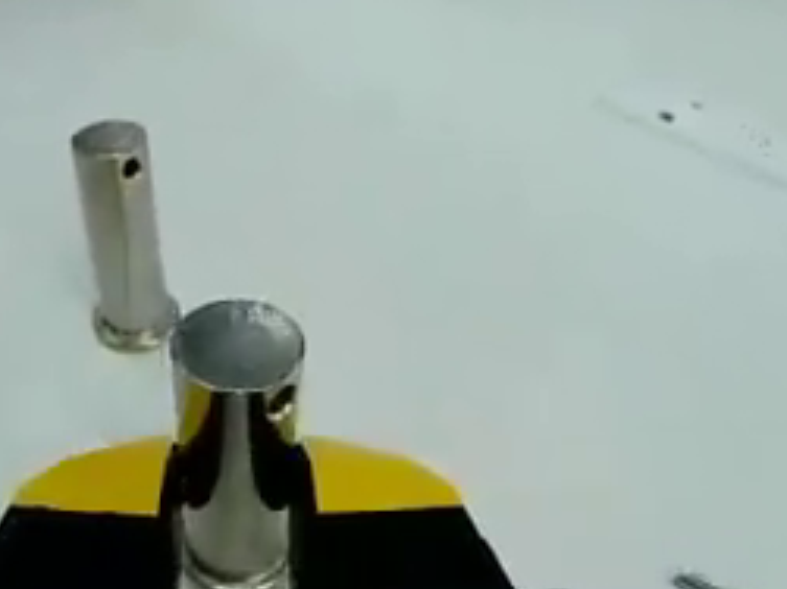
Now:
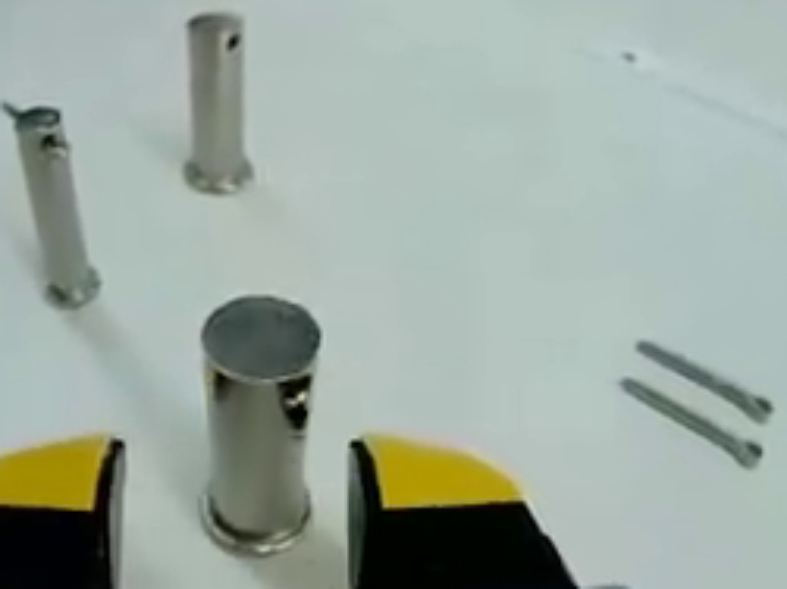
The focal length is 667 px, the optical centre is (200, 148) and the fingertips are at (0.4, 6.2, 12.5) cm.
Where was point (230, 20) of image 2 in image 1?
[128, 137]
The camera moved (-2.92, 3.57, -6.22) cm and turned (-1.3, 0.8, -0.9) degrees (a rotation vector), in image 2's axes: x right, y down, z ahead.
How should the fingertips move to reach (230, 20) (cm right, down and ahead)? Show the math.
Match in image 1: (128, 137)
Lens distortion: small
With the camera's turn undone = (128, 137) rotated by (1.3, -0.8, 0.9) degrees = (119, 121)
Disparity in x = 119 − 230 = -111 px
Pixels from centre = 119 − 200 = -81 px
Depth = (focal length × move right − pixels from centre × move ahead) ÷ disparity = (667 × (-2.92) − (-81) × (-6.22)) ÷ (-111) = (-1947.64 − 503.82) ÷ (-111) = -2451.46 ÷ (-111) = 22.1 cm
Right of the camera = (x − centre x) × depth ÷ focal length = (230 − 200) × 22.1 ÷ 667 = 1.0 cm
Down from the camera = (y − centre y) × depth ÷ focal length = (20 − 148) × 22.1 ÷ 667 = -4.2 cm
Offset = (right, down, depth) − fingertips = (1.0, -4.2, 22.1) − (0.4, 6.2, 12.5) = (0.6, -10.4, 9.6) cm
Between the fingers? no
